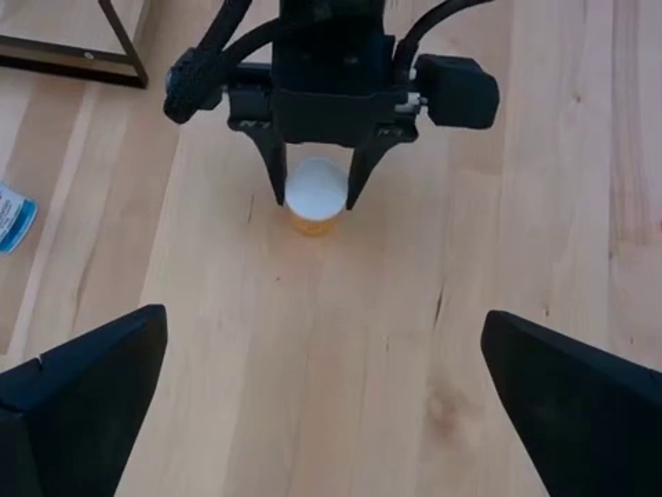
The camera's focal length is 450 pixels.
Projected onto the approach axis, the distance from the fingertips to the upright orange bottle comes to 203 mm.
